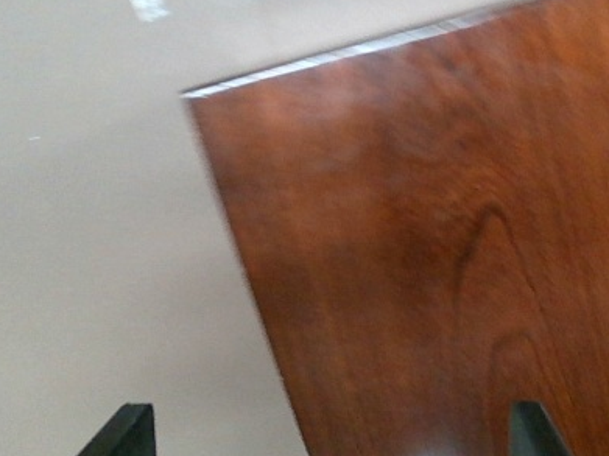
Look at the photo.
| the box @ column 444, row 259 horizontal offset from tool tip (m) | 0.06 to the right |
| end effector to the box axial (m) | 0.21 |
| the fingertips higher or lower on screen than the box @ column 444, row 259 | lower |
